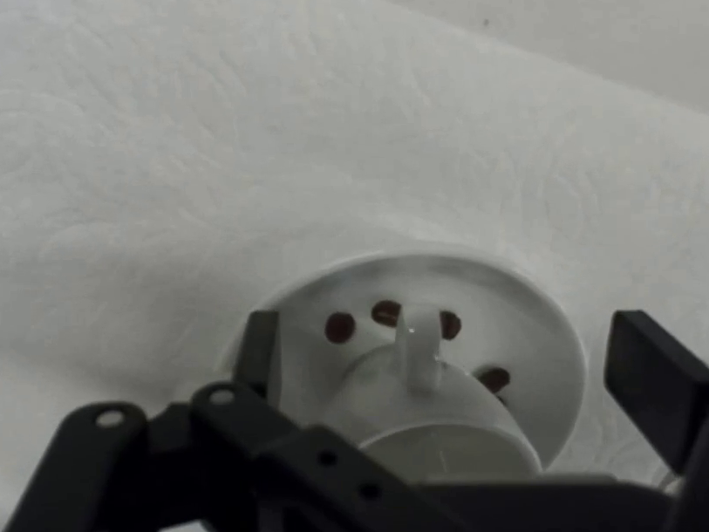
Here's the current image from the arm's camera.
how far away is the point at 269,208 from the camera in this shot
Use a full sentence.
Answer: The depth of the point at 269,208 is 184 millimeters.
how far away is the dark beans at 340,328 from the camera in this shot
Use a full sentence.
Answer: The depth of the dark beans at 340,328 is 201 millimeters.
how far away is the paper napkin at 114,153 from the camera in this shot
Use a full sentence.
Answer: The depth of the paper napkin at 114,153 is 171 millimeters.
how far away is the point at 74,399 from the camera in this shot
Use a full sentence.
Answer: The depth of the point at 74,399 is 208 millimeters.
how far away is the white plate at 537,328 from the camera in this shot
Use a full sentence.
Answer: The depth of the white plate at 537,328 is 210 millimeters.
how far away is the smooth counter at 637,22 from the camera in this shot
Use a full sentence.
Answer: The depth of the smooth counter at 637,22 is 172 millimeters.
